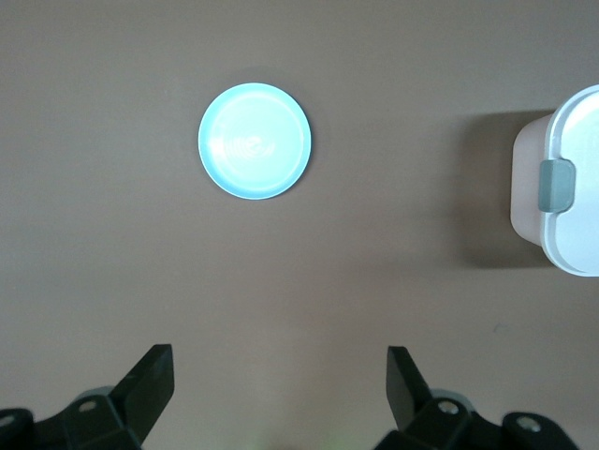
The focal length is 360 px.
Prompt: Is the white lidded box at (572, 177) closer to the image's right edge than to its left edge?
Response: Yes.

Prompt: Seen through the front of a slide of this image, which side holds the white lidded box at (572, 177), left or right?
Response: Right.

